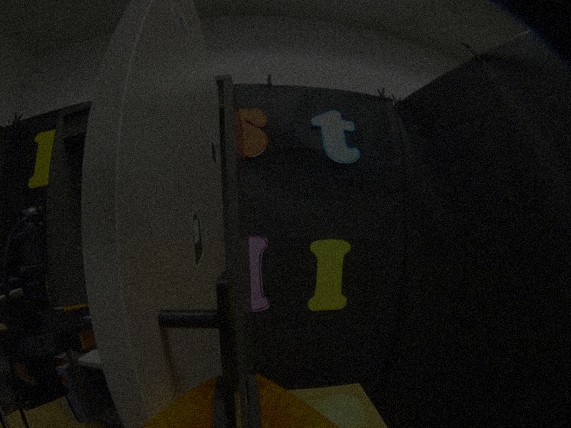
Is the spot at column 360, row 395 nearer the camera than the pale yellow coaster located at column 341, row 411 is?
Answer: no
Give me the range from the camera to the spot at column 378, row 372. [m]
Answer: roughly 0.846 m
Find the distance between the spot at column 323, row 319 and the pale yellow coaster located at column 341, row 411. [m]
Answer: roughly 0.410 m
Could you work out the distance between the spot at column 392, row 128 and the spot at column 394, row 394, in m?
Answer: roughly 1.148 m
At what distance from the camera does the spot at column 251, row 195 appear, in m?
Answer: roughly 0.864 m
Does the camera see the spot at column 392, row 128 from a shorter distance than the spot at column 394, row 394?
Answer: no
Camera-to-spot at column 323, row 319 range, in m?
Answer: roughly 0.850 m
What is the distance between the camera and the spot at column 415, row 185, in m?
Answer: roughly 0.909 m
